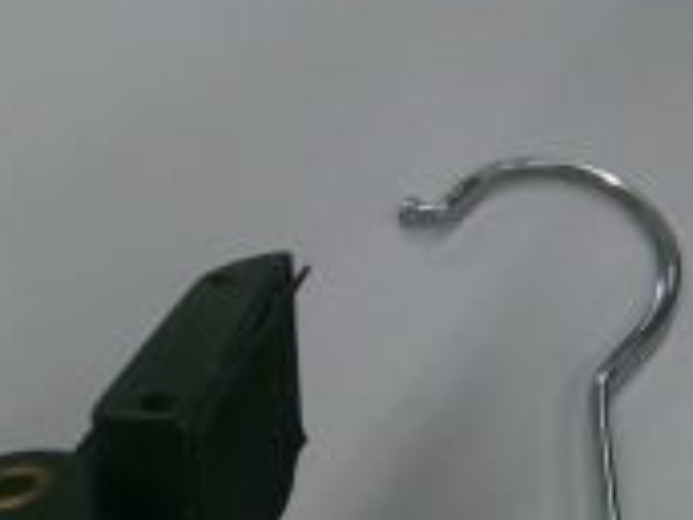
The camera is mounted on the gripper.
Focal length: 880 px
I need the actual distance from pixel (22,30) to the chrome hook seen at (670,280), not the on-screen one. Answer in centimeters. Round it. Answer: 15 centimeters
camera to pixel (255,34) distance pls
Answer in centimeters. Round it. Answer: 20 centimeters
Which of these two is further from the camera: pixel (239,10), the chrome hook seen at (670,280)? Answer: Pixel (239,10)
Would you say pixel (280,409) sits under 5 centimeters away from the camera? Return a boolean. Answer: False
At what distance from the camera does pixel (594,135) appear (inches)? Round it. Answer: 7 inches
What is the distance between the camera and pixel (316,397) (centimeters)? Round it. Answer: 16 centimeters
